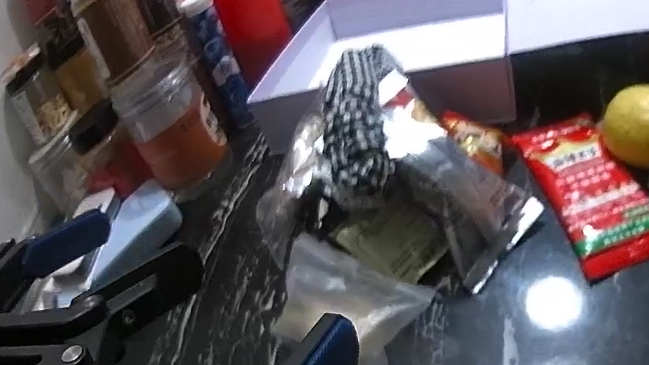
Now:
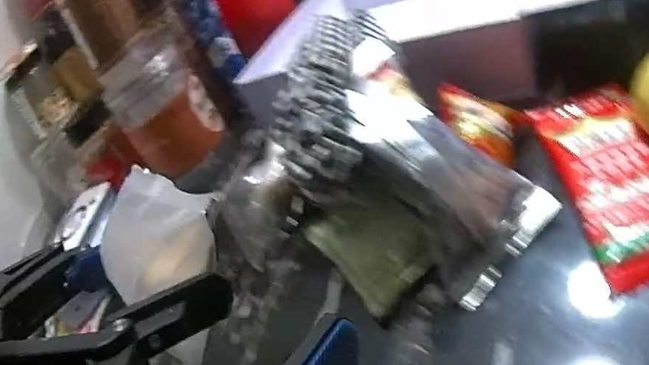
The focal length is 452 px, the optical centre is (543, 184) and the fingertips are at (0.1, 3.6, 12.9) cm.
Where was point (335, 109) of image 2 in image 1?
[375, 129]
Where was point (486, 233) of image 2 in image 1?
[491, 233]
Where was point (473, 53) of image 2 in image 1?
[467, 83]
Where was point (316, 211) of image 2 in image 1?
[344, 215]
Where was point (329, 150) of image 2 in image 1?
[373, 163]
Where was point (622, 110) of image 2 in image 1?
[592, 135]
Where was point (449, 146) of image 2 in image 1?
[463, 162]
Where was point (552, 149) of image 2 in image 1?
[535, 166]
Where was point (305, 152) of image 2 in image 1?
[352, 163]
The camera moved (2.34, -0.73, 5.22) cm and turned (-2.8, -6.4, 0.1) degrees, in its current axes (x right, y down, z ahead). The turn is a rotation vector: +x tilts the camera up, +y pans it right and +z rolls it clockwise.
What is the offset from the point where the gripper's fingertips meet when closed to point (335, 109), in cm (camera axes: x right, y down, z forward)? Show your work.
Same point in image 1: (375, 129)
Lens distortion: too large to triangulate
Depth ~ 16.1 cm
Right of the camera ~ -8.1 cm
Down from the camera ~ -2.9 cm
From the fingertips = (right, down, depth) - fingertips = (-8.1, -2.9, 16.1) - (0.1, 3.6, 12.9) = (-8.2, -6.5, 3.2) cm
Between the fingers? no
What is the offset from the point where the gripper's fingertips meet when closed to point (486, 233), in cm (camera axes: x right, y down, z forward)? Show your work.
Same point in image 1: (491, 233)
Lens distortion: small
Corrected for the turn = (491, 233) rotated by (2.8, 6.4, -0.1) degrees = (542, 211)
Shift in x = 542 - 486 = 56 px
Pixels from centre = 542 - 543 = -1 px
Depth = (focal length * move right - pixels from centre * move ahead) / shift = (452 * 2.34 - (-1) * 5.22) / 56 = (1057.68 - (-5.22)) / 56 = 1062.9 / 56 = 19.0 cm
Right of the camera = (x - centre x) * depth / focal length = (486 - 543) * 19.0 / 452 = -2.4 cm
Down from the camera = (y - centre y) * depth / focal length = (233 - 184) * 19.0 / 452 = 2.1 cm
From the fingertips = (right, down, depth) - fingertips = (-2.4, 2.1, 19.0) - (0.1, 3.6, 12.9) = (-2.5, -1.5, 6.1) cm
Between the fingers? no
